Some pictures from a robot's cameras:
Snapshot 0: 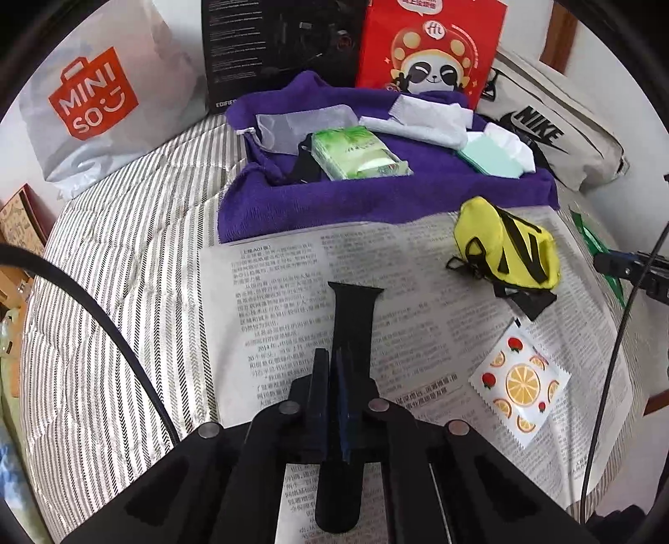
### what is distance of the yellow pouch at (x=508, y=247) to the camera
16.1 centimetres

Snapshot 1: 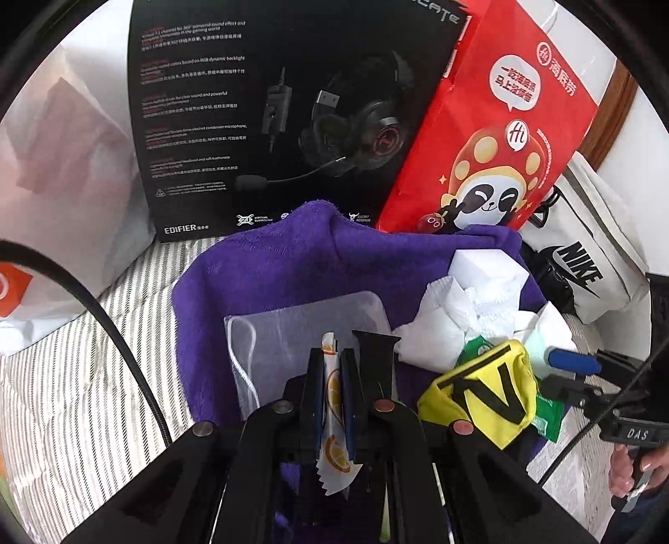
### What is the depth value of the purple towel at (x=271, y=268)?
16.0 centimetres

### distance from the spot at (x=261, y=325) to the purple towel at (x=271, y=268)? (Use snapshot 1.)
3.6 centimetres

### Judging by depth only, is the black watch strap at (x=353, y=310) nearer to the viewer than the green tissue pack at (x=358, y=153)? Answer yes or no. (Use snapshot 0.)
yes

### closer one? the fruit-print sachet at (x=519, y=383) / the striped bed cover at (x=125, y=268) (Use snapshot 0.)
the fruit-print sachet

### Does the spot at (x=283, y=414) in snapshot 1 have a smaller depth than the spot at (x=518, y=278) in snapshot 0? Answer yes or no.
yes

